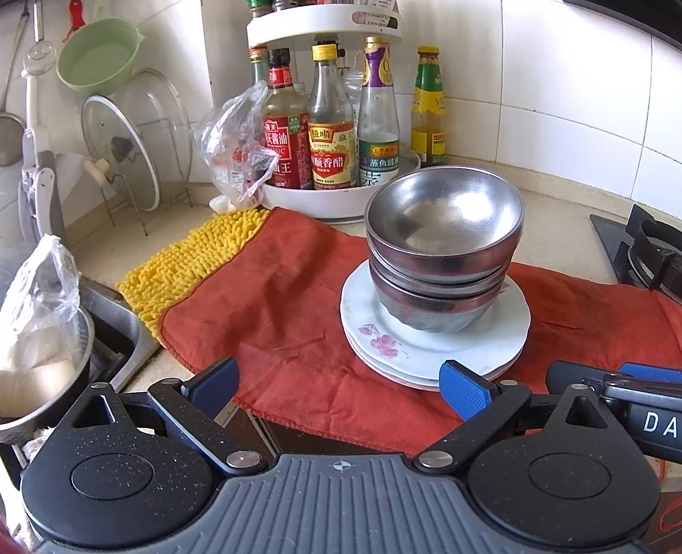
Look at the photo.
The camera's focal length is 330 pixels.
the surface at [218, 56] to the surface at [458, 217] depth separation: 18.4 cm
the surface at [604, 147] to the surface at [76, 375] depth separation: 22.5 cm
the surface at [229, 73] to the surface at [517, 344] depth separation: 21.4 cm
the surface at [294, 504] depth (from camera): 4.6 cm
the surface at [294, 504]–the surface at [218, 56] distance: 58.0 cm
